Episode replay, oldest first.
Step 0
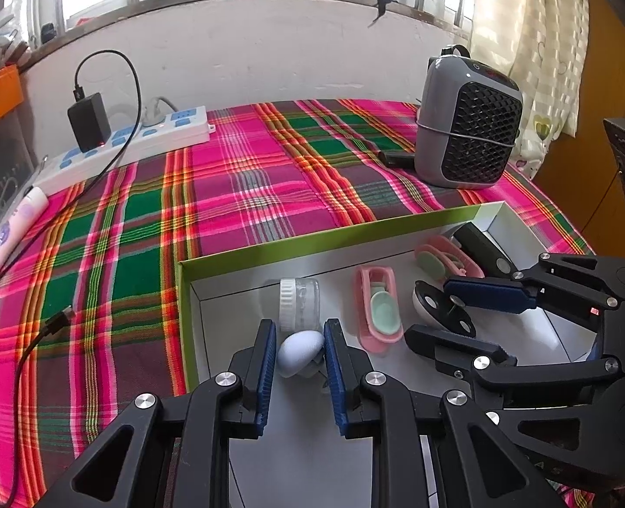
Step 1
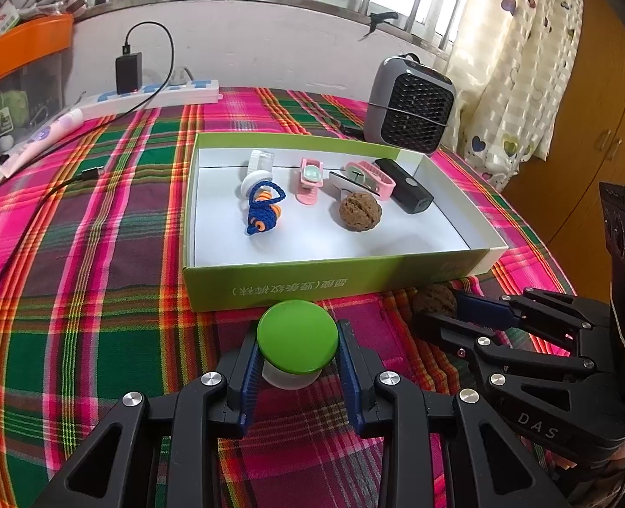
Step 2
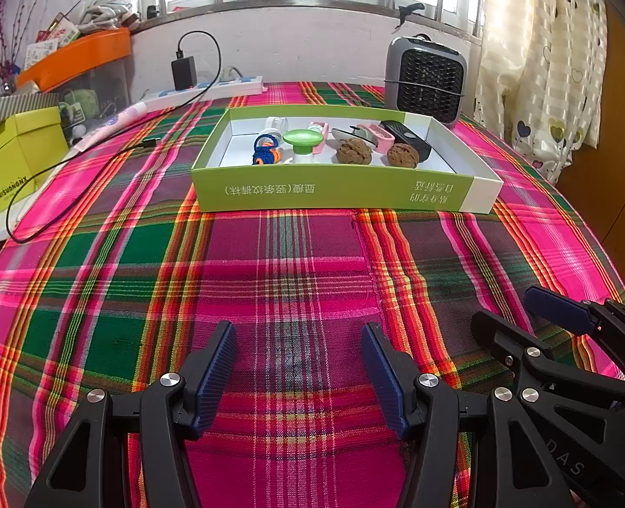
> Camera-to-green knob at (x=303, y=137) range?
200 millimetres
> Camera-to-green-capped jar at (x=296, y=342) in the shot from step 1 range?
100 millimetres
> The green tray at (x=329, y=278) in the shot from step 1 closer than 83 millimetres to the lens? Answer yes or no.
No
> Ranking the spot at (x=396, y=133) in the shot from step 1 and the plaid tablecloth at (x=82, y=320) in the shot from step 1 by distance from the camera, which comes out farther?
The spot at (x=396, y=133) in the shot from step 1
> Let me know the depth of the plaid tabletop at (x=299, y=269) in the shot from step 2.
151 millimetres
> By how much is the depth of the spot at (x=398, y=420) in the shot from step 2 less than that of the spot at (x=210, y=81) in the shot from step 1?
292 millimetres
